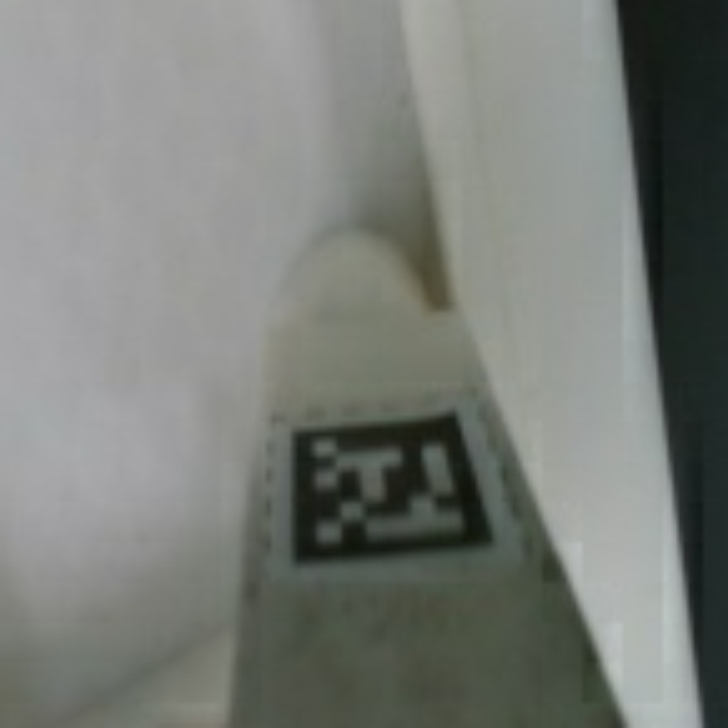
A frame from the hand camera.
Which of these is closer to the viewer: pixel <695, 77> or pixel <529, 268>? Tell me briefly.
Going with pixel <529, 268>.
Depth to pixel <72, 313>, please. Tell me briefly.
Pixel <72, 313> sits about 14.3cm away.
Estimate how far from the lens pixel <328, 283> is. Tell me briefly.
Somewhere near 13.8cm.
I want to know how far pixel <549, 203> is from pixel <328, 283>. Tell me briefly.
Best guess: 3.9cm.
